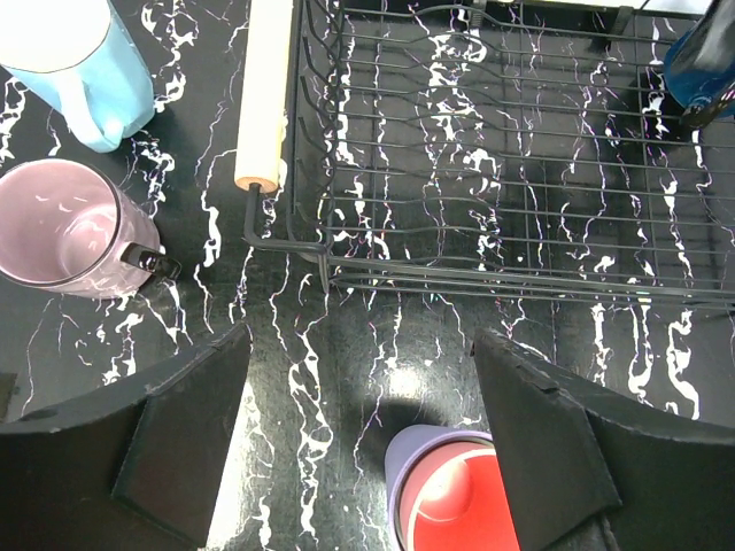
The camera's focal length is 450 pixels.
Question: So how far away from us is the mauve cup at x=448, y=504 in this picture?
Answer: 11.6 inches

Question: What is the distance that the fingertips are from the light blue cup at x=103, y=94?
Answer: 11.6 inches

Question: how much left or right till im lined up with the mauve cup at x=448, y=504
Answer: 2.1 inches to the right

